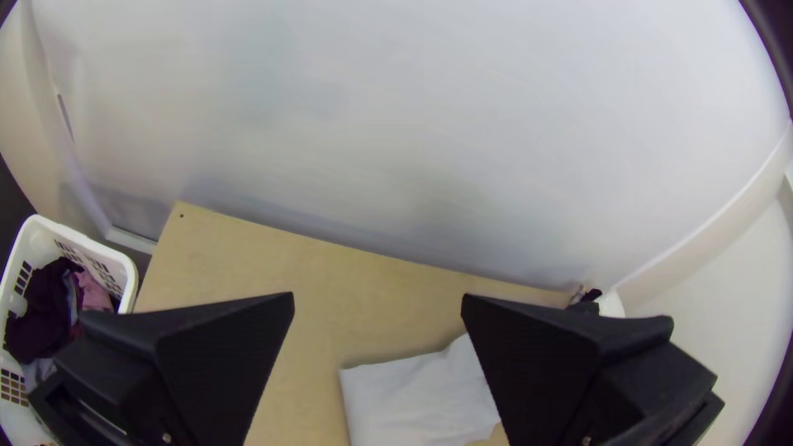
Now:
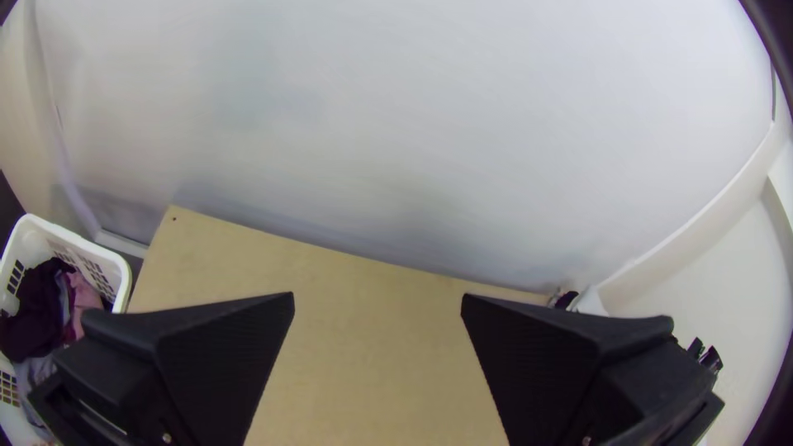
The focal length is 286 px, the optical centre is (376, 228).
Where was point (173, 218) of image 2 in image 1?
[181, 215]
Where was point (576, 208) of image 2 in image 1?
[600, 204]
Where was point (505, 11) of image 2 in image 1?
out of view
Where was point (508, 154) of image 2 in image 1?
[532, 147]
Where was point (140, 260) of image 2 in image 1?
[149, 258]
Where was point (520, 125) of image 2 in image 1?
[546, 116]
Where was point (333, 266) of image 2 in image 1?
[348, 264]
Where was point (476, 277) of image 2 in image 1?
[497, 275]
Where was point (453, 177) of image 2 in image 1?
[474, 170]
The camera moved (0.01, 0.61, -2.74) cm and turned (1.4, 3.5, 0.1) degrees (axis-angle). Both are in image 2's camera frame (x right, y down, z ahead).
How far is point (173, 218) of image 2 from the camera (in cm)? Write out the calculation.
Match in image 1: (181, 215)
Lens distortion: too large to triangulate
Depth by eye ≈ 42.6 cm
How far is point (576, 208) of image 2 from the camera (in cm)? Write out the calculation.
Match in image 1: (600, 204)
Lens distortion: too large to triangulate
Depth by eye ≈ 56.2 cm
